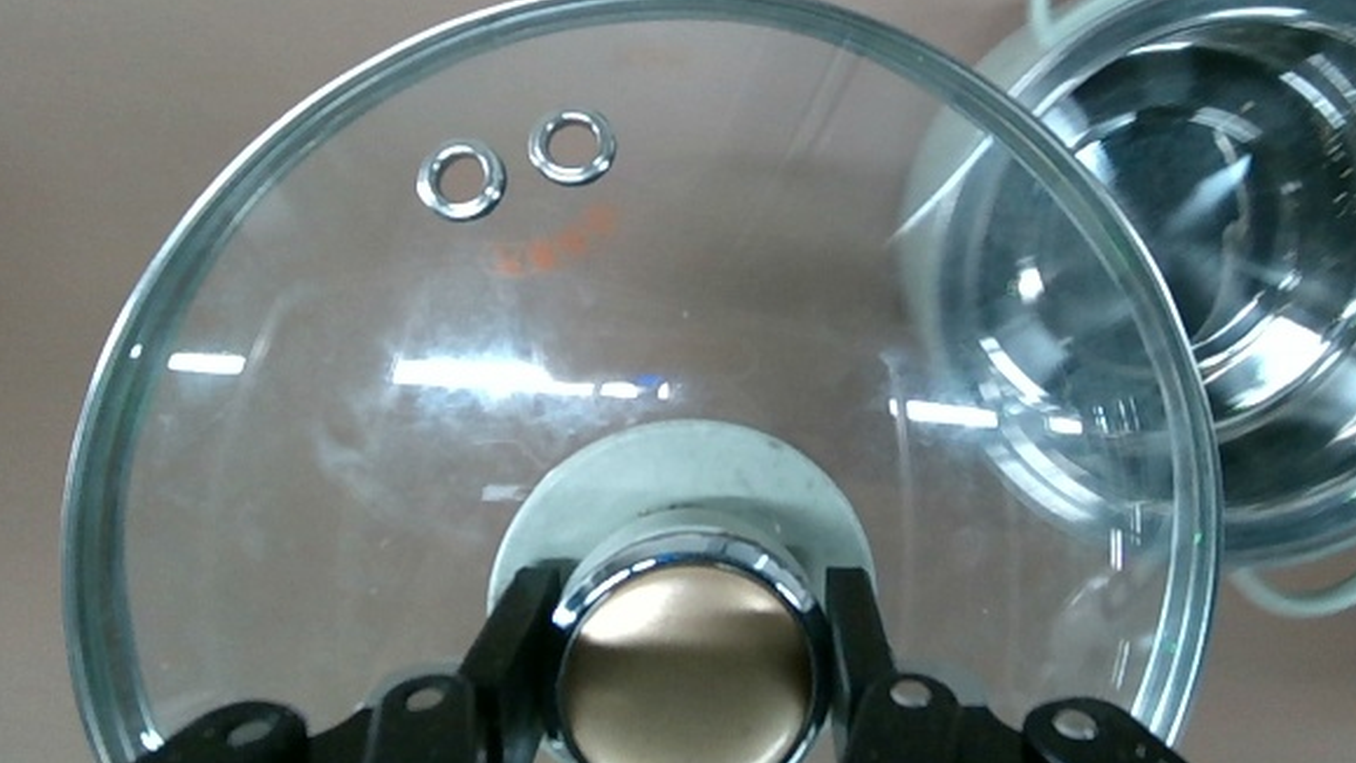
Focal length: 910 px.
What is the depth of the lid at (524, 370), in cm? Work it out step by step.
Physical size ≈ 21.7 cm
Opposite edges: (95, 383), (1186, 352)
Size in pixels = √((1186 - 95)² + (383 - 352)²) = 1091 px
Depth = focal length · physical size / size in pixels = 910 · 21.7 / 1091 = 18.1 cm
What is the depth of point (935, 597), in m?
0.207
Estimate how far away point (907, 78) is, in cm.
19.5
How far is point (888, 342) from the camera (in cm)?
20.6
